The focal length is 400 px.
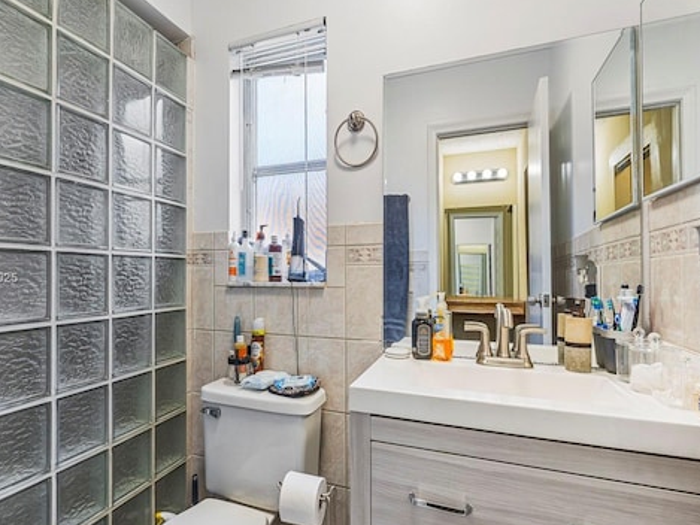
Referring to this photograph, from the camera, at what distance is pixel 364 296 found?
147 cm

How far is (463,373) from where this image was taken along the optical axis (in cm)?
125

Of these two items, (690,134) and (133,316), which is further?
(133,316)

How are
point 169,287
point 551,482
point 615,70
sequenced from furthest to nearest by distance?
point 169,287
point 615,70
point 551,482

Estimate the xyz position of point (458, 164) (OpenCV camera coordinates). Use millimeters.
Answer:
(352, -323, 1422)

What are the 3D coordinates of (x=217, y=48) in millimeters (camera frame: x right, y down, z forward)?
(-569, -899, 1689)

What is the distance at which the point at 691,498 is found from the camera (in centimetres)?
75

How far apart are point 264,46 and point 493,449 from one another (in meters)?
1.64

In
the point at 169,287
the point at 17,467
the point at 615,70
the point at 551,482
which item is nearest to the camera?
the point at 551,482

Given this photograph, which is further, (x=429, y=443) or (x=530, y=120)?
(x=530, y=120)

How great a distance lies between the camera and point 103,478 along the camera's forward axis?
47.7 inches

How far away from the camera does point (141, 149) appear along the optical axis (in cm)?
144

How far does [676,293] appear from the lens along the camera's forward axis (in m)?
1.05

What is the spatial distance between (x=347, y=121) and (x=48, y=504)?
5.04ft

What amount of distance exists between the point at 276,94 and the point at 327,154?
396mm

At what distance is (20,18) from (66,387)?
1.04 m

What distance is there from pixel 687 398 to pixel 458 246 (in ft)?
2.34

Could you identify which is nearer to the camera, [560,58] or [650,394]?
[650,394]

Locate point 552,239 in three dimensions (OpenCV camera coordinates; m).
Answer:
(0.61, -0.07, 1.33)

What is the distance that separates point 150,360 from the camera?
4.72 feet

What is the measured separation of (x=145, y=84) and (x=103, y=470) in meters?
1.37

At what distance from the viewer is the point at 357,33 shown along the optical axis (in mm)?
1513

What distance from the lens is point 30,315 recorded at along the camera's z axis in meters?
1.01
